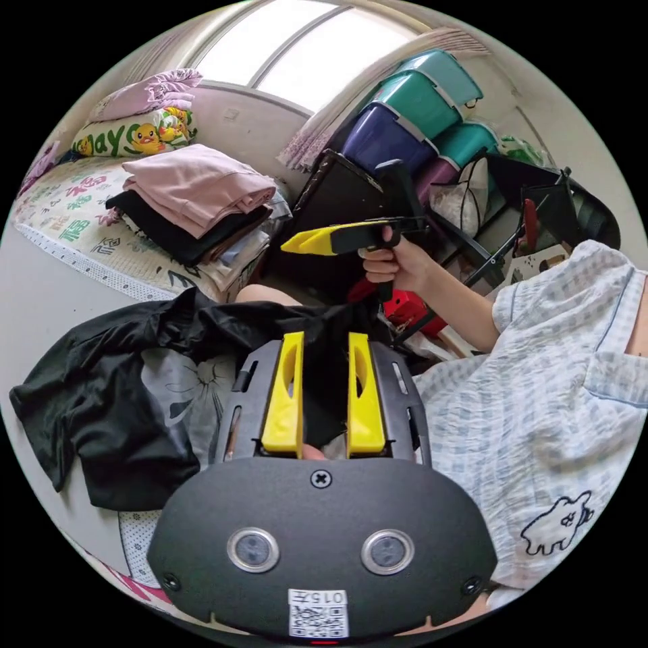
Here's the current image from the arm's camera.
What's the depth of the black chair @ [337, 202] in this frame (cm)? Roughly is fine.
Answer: roughly 81 cm
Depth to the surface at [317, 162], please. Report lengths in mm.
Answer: roughly 901 mm
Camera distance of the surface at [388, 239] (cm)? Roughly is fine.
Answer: roughly 19 cm
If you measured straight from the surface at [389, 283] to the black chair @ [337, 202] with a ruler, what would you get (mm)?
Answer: roughly 804 mm
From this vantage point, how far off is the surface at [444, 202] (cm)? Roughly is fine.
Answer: roughly 63 cm
